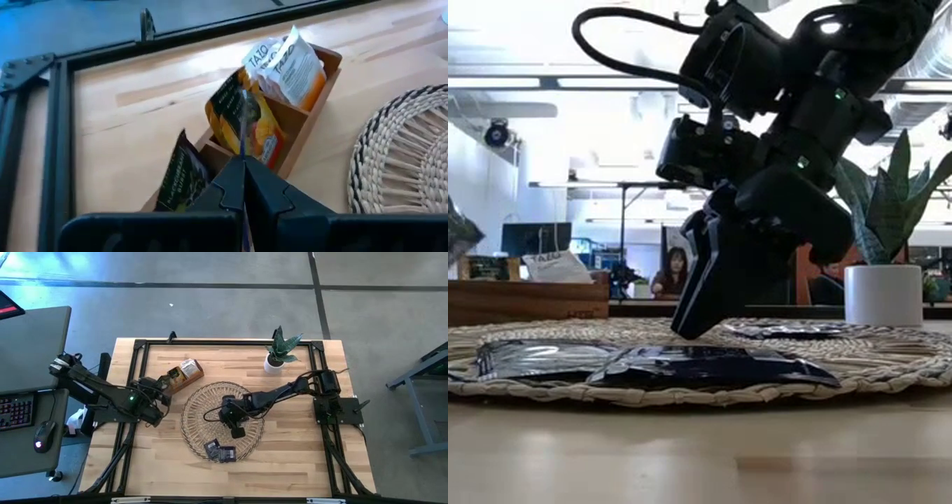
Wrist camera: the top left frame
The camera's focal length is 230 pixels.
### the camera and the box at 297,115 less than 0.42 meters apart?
Yes.

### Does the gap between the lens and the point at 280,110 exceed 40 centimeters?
No.

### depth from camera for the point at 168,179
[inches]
6 inches.

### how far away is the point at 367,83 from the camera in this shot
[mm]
301 millimeters.

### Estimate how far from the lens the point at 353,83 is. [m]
0.30 meters.

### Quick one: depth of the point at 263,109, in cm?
22 centimeters.

